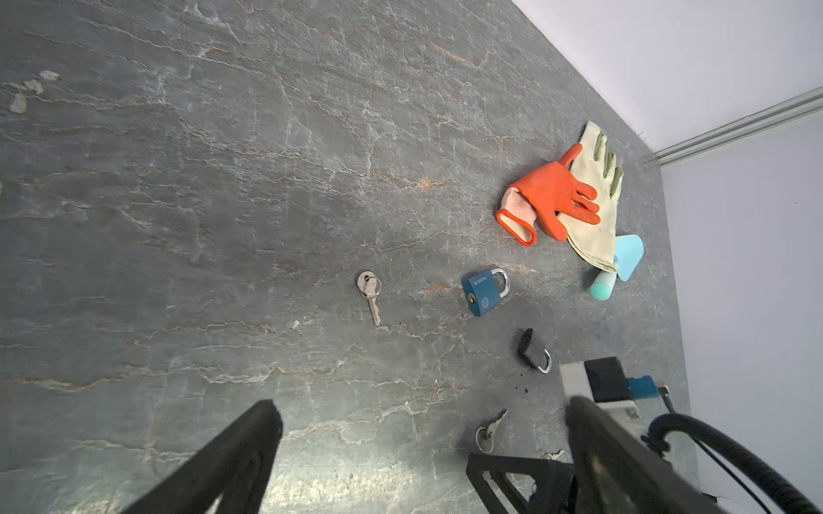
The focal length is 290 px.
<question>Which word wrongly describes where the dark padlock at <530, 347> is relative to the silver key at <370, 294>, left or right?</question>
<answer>Left.</answer>
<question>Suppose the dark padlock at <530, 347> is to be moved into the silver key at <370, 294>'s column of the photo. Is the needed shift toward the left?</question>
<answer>Yes.</answer>
